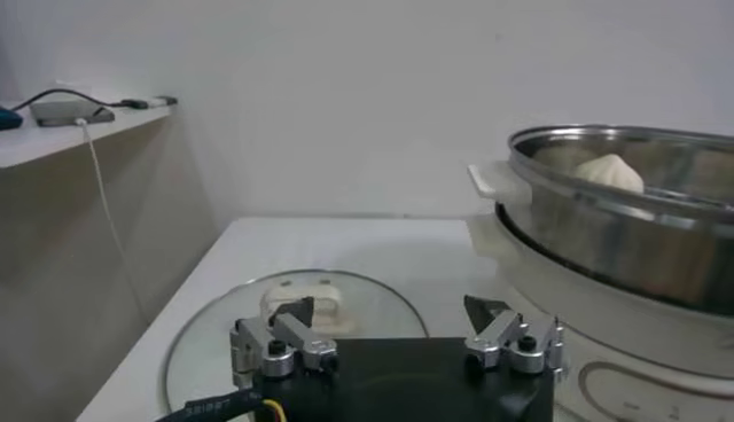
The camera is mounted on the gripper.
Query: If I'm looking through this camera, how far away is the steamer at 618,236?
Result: 26.2 cm
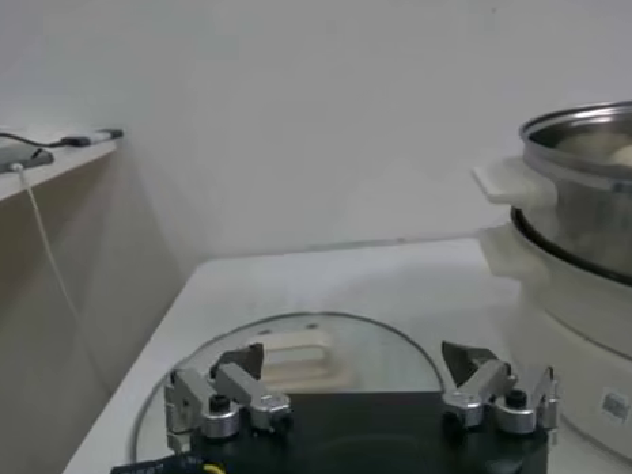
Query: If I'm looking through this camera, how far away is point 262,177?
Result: 69.7 cm
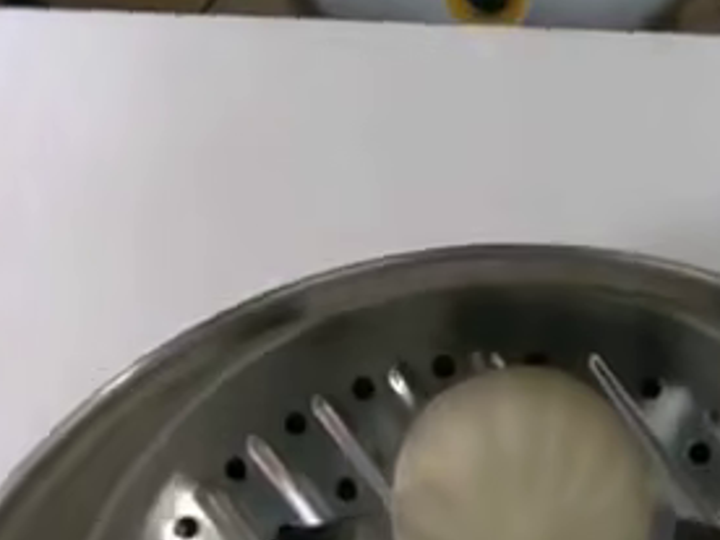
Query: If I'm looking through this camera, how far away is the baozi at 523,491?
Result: 21.0 cm
